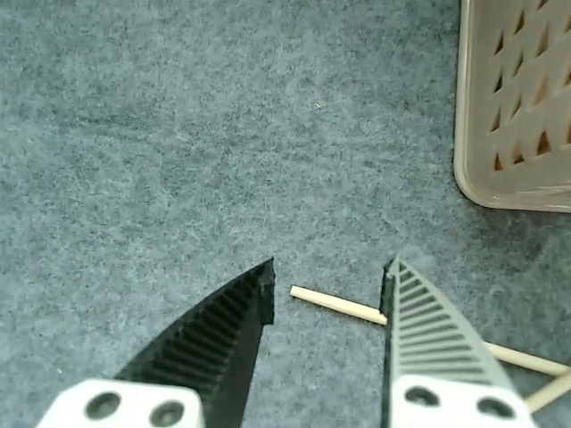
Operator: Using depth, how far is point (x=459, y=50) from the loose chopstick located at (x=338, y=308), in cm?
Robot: Looks like 13.5 cm.
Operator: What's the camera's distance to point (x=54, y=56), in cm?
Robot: 20.2 cm or so.
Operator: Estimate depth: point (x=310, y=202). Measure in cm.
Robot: Around 19.2 cm.
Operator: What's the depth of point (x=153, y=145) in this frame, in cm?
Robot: Point (x=153, y=145) sits about 19.7 cm away.
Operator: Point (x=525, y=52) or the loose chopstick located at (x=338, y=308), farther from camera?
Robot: My answer is the loose chopstick located at (x=338, y=308).
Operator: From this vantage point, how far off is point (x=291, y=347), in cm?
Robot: Roughly 18.4 cm from the viewpoint.
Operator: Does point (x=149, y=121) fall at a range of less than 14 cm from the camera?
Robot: No
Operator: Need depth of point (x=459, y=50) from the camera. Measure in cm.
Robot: About 19.4 cm from the camera.
